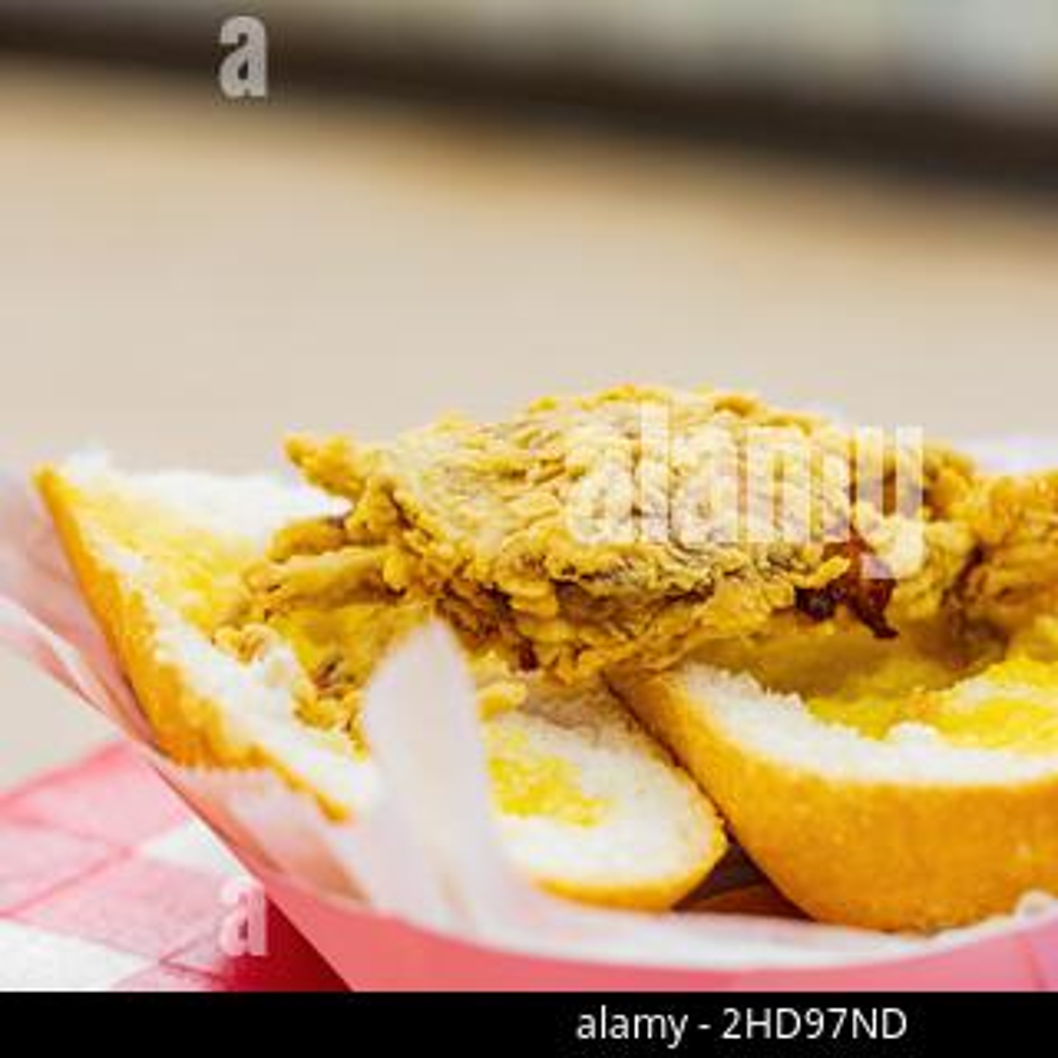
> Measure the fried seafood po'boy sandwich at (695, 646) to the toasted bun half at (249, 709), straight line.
71 mm.
